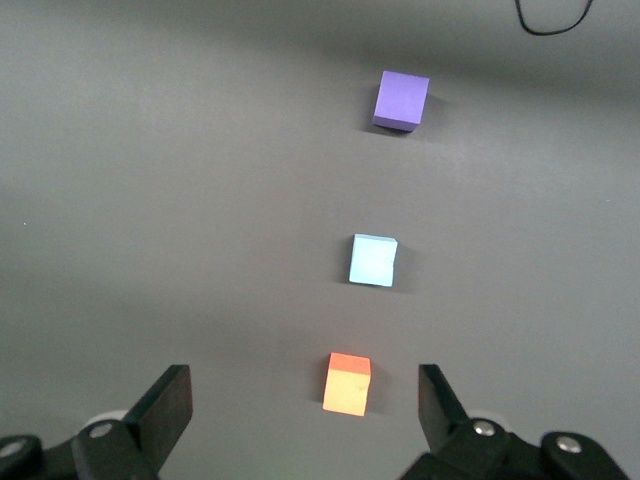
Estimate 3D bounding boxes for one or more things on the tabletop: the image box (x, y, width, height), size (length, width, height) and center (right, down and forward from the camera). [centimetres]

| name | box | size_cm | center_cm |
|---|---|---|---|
| orange cube | [323, 353, 48, 63] | [7.2, 6.0, 5.9] | [4.1, 21.0, 58.0] |

